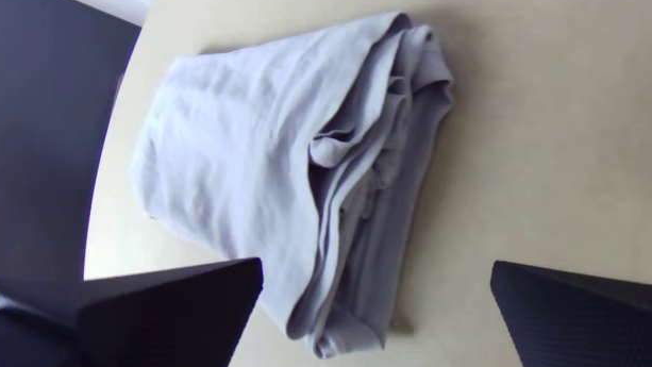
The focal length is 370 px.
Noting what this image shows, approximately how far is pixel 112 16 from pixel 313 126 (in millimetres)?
1482

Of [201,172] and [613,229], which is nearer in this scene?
[613,229]

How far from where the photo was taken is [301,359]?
0.254m

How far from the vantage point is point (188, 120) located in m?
0.309

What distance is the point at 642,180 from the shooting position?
135mm

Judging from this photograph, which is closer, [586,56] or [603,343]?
[603,343]

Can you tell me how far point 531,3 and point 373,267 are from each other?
193 mm

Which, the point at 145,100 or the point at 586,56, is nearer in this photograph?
the point at 586,56

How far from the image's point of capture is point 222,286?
3.32 inches

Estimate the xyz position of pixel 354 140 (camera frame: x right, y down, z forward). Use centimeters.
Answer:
(1.6, -2.3, 19.9)

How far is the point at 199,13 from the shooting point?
0.422m

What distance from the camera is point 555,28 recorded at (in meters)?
0.170

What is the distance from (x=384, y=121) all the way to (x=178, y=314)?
15.8 cm

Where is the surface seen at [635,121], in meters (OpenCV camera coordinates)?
(0.161, -0.033, 0.140)

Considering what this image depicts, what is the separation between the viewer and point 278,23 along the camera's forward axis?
0.316 meters

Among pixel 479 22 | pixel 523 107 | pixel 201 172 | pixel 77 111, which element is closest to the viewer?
pixel 523 107

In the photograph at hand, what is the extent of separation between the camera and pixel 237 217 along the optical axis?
261 mm

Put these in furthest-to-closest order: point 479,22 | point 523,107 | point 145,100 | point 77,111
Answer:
point 77,111, point 145,100, point 479,22, point 523,107

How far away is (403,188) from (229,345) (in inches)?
5.92

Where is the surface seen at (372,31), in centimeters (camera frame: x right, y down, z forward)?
(2.7, -9.3, 20.9)

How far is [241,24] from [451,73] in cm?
24.2

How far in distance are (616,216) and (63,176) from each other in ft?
5.310

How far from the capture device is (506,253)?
0.178 m
